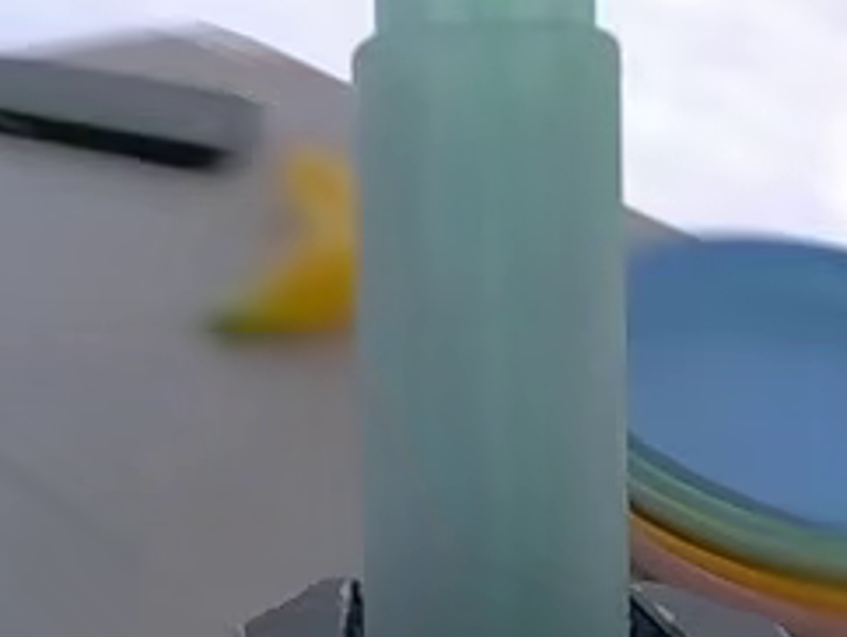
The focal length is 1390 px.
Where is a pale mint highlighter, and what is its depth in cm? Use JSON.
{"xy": [491, 362], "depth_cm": 7.7}
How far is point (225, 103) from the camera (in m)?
0.720
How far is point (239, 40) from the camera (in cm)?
84.3
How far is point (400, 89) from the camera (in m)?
0.079
